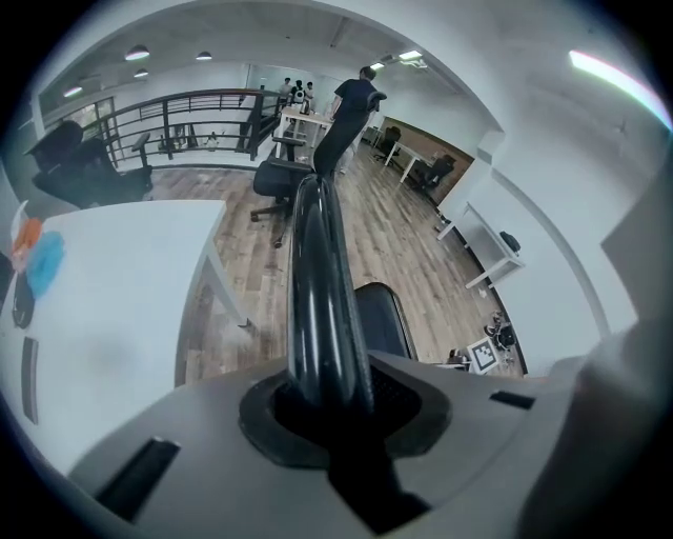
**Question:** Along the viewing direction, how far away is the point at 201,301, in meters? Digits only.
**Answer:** 0.85

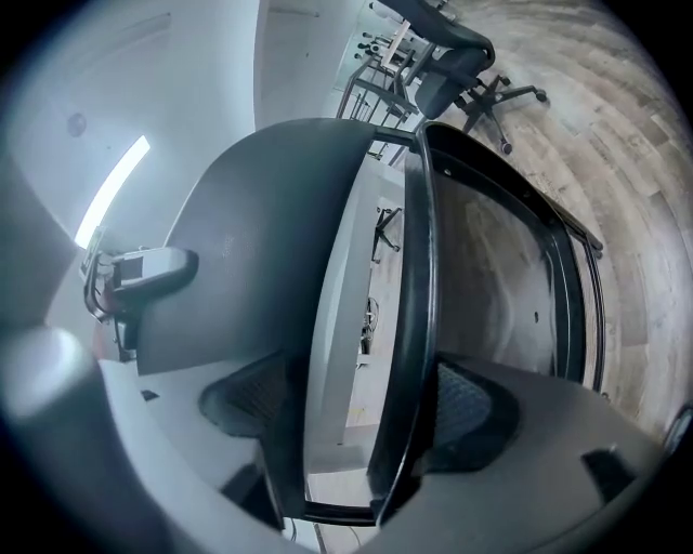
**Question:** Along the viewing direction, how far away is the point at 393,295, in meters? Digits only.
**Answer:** 1.54

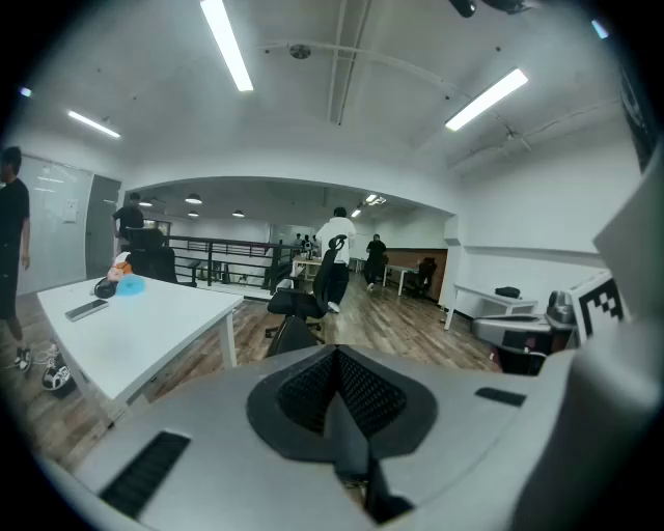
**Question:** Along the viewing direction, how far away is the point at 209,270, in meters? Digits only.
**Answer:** 2.83

